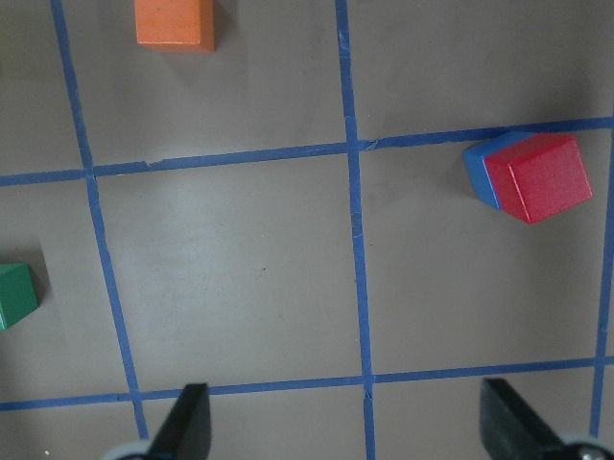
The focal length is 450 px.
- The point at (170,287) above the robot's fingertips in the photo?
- Yes.
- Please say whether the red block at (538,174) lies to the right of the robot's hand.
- Yes.
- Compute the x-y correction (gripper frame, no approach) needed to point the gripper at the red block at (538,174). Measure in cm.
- Right 15.1 cm / up 7.9 cm.
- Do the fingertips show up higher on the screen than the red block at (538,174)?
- No.
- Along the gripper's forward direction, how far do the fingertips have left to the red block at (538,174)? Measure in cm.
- ~16.6 cm.
